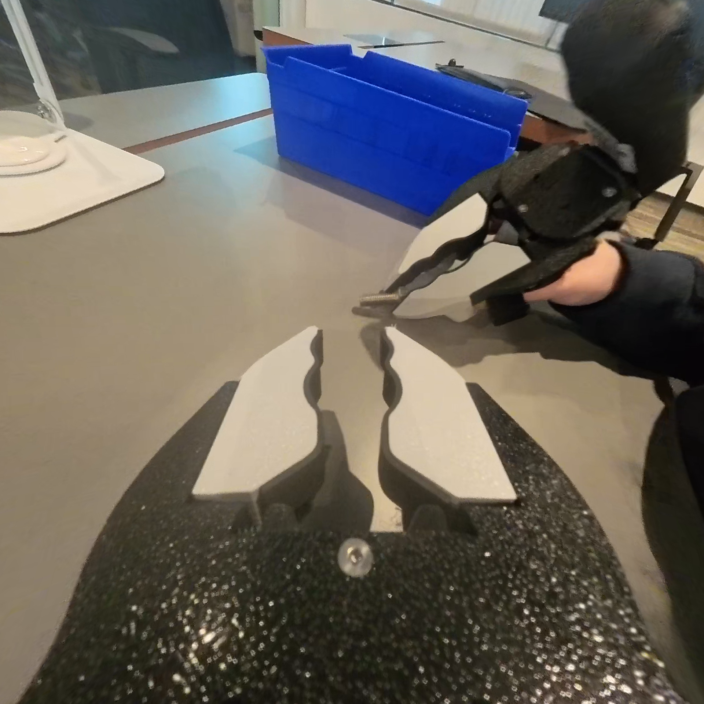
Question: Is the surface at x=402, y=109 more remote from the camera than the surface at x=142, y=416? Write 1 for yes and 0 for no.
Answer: 1

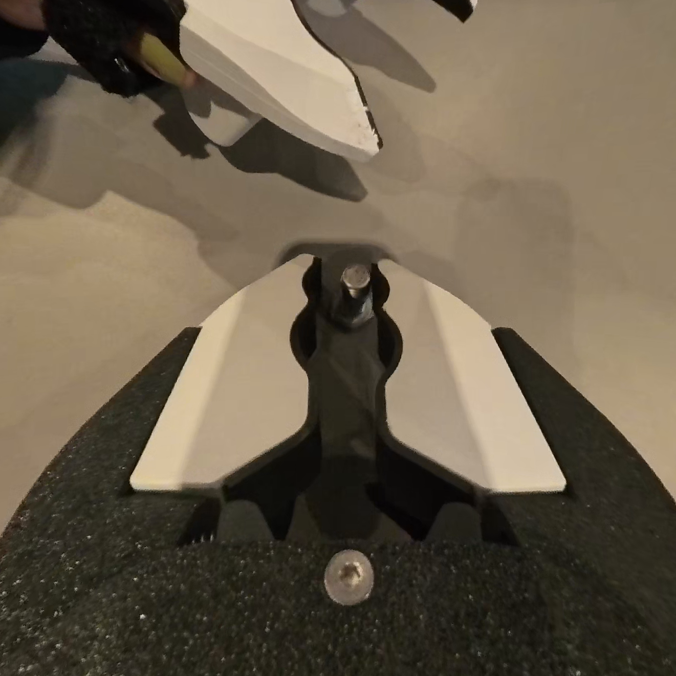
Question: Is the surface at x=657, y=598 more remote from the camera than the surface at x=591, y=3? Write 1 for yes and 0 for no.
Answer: 0

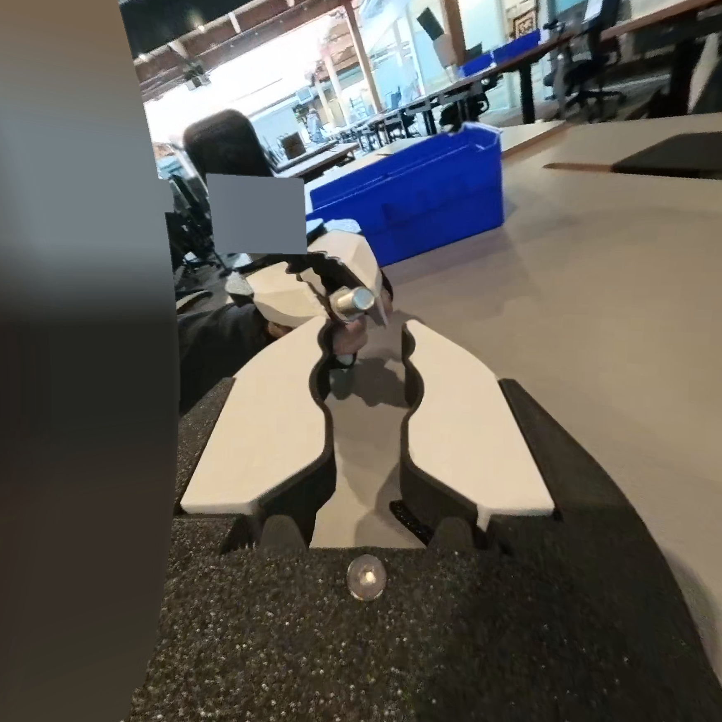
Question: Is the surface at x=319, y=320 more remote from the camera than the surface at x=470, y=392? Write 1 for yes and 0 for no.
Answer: 1

